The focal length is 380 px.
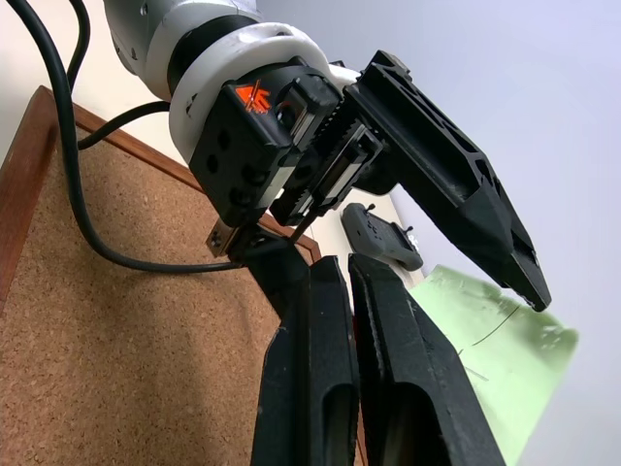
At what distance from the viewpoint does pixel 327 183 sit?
0.493 ft

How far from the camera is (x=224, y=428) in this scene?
209 mm

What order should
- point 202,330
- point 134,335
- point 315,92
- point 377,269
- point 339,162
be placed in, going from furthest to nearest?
1. point 202,330
2. point 134,335
3. point 339,162
4. point 315,92
5. point 377,269

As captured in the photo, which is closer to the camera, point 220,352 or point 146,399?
point 146,399

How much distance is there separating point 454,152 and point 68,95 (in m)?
0.140

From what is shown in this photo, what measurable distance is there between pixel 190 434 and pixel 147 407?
0.028m

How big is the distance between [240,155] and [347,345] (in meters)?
0.075

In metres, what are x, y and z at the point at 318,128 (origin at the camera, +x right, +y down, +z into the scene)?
(0.004, -0.035, 0.128)

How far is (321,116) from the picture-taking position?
0.118 m

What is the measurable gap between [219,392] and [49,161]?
0.536 feet

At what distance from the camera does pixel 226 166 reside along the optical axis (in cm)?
12.6

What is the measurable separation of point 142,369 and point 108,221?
8.9 centimetres

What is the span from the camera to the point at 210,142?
0.428 feet

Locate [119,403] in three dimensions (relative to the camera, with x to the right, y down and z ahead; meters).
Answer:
(-0.085, 0.077, 0.173)

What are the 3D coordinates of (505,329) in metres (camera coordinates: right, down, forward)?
(0.066, 0.032, 0.126)

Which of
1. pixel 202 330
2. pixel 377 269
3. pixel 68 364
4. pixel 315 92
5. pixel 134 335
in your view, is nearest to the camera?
pixel 377 269

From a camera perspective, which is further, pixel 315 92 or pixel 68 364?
pixel 68 364

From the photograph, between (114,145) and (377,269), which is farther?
(114,145)

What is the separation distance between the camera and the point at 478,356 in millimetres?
123

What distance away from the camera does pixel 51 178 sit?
0.208 m

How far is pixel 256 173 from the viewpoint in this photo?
0.118 metres

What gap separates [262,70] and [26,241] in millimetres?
142

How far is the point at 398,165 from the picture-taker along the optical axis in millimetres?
121
